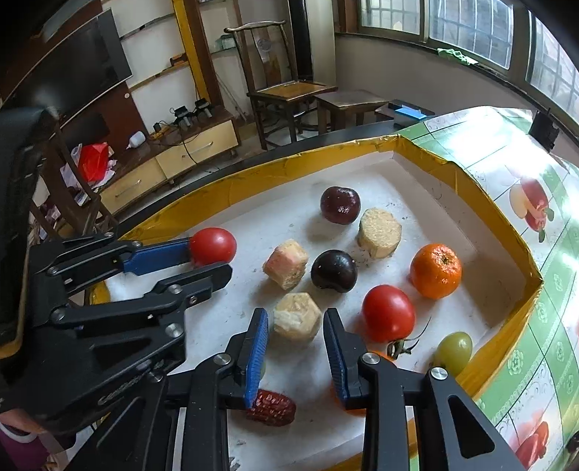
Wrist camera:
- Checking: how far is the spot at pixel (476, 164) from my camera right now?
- 0.185 metres
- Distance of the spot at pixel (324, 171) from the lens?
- 0.190 metres
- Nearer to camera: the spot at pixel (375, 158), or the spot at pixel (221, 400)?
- The spot at pixel (221, 400)
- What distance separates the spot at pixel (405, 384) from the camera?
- 0.060 metres
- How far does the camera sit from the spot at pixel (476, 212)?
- 0.135 metres
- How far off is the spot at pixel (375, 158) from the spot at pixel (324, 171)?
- 0.058 metres
